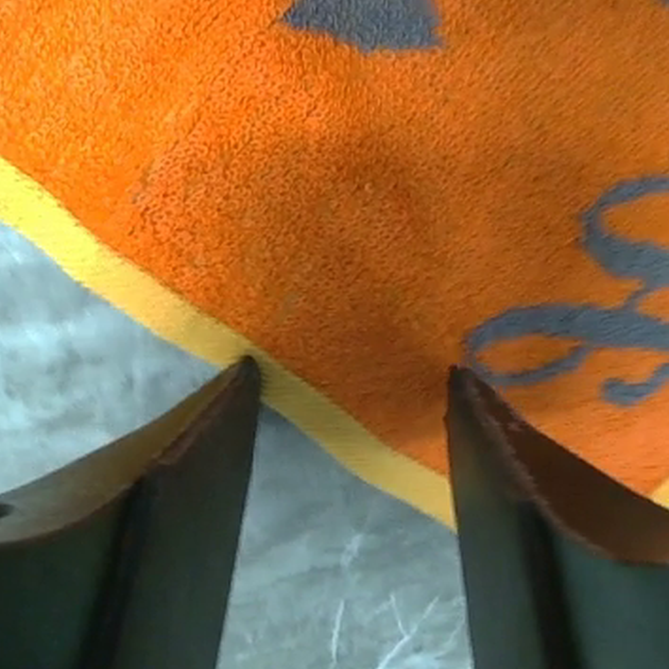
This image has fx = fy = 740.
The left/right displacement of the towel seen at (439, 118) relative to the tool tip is 1.6 cm right.
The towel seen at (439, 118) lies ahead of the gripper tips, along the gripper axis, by 2.4 cm.
